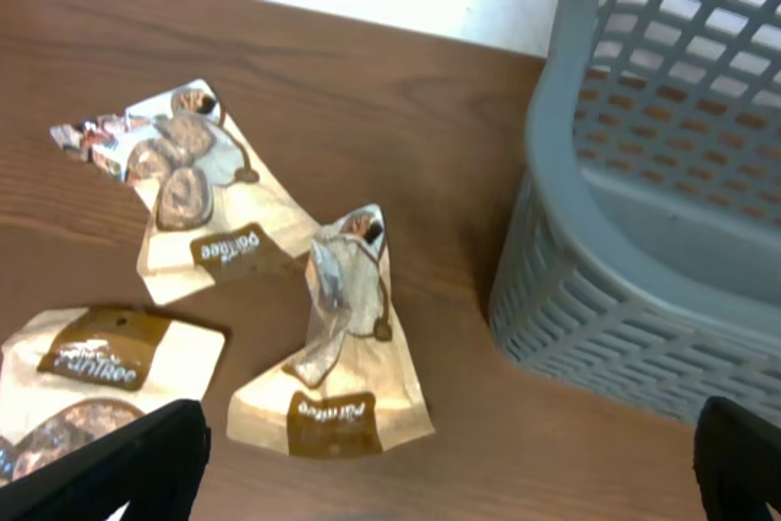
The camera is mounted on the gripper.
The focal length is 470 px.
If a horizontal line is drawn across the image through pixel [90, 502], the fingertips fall above it.
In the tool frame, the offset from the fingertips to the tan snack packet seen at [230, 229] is 18 centimetres to the left, 9 centimetres down and 33 centimetres forward.
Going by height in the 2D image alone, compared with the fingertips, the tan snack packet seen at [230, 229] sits higher.
